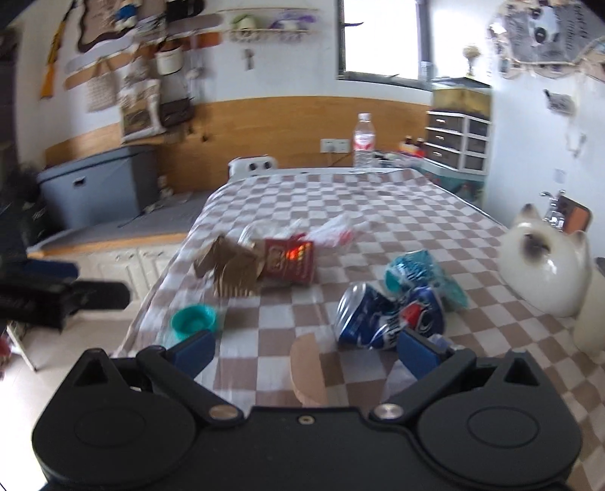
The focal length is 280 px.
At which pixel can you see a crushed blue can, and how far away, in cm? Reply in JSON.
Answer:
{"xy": [385, 317], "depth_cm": 24.6}

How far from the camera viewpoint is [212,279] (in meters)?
0.366

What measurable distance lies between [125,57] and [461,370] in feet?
6.689

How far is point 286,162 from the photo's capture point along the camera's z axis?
160.1 cm

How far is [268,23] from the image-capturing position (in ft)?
3.783

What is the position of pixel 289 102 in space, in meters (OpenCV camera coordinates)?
(-0.110, -0.923, 1.438)

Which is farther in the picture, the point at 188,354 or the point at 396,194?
the point at 396,194

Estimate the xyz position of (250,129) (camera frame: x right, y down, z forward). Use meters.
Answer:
(-0.336, -0.769, 1.483)

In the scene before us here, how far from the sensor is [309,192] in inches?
28.71

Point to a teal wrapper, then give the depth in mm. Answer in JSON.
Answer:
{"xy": [423, 274], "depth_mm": 297}

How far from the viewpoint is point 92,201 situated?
1.172 meters

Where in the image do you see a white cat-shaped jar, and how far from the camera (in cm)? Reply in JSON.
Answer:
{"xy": [544, 272], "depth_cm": 27.4}

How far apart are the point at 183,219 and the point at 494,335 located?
4.145ft

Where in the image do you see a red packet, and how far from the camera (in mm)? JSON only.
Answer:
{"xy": [289, 261], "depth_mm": 350}

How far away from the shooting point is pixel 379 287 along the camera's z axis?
35.0cm

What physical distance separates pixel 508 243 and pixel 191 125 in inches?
64.50

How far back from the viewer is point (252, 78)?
1337mm

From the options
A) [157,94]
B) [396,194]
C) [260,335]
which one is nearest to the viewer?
[260,335]

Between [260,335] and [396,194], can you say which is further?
[396,194]

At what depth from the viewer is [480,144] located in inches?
43.78

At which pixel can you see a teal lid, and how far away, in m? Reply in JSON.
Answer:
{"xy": [193, 321], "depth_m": 0.286}

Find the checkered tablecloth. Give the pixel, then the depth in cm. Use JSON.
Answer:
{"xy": [340, 196], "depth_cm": 69.4}

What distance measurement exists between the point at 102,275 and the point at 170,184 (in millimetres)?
697
